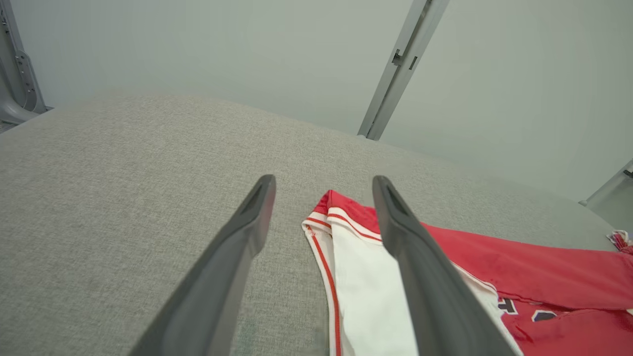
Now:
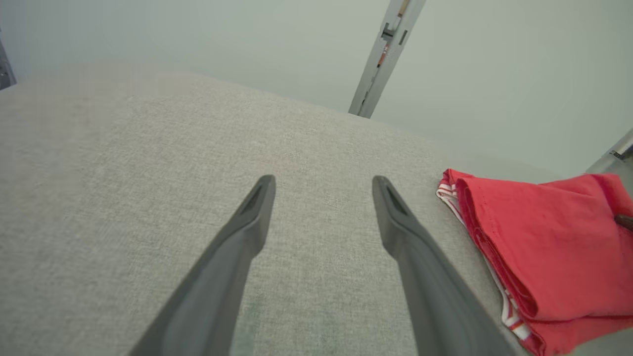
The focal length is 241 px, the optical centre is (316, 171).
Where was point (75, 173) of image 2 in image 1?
[113, 206]
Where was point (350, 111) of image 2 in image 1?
[359, 133]
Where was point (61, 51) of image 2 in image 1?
[85, 71]
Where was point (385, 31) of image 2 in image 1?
[397, 56]
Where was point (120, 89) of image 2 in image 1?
[149, 118]
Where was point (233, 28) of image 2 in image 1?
[249, 54]
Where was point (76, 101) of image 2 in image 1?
[109, 131]
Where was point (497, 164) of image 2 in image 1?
[508, 191]
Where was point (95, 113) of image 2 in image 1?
[128, 144]
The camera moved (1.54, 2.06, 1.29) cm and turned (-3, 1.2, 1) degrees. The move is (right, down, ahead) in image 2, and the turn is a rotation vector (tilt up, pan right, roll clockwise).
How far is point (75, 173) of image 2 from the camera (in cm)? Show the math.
In image 1: (113, 206)
Lens distortion: too large to triangulate
Depth by eye ~ 18.0 cm
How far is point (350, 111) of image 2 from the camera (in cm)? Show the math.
In image 1: (359, 133)
Lens distortion: small
Without the rotation = (359, 133) rotated by (3, -1.2, -1) degrees = (353, 119)
Disparity in y = 119 - 111 = 8 px, too small to triangulate
Depth by eye ~ 72.8 cm
